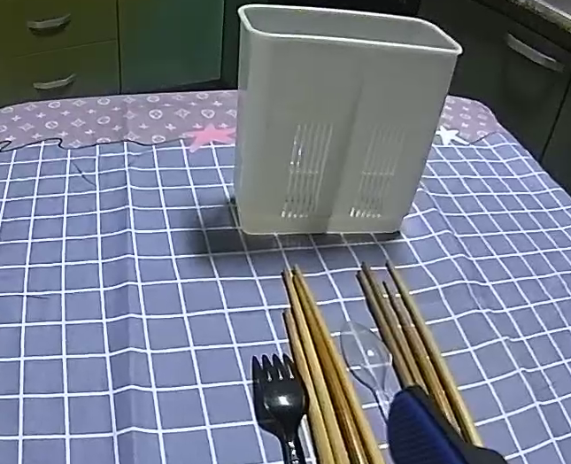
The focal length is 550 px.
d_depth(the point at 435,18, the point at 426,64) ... 75.5 cm
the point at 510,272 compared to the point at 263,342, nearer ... the point at 263,342
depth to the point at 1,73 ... 154.7 cm
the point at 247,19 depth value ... 34.8 cm
